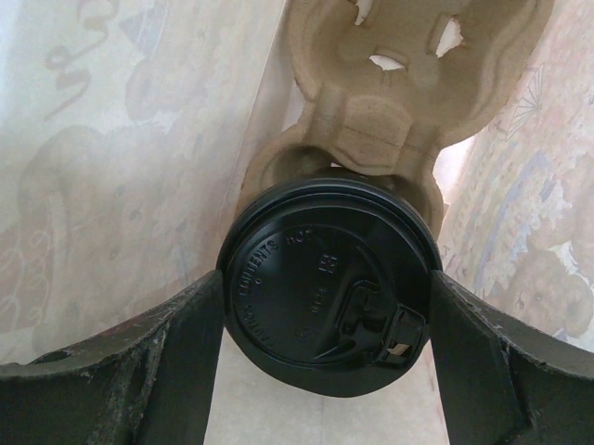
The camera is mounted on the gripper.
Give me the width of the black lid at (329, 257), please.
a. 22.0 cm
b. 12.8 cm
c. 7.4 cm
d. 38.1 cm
c. 7.4 cm
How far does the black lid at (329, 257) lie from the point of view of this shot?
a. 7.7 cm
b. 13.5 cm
b. 13.5 cm
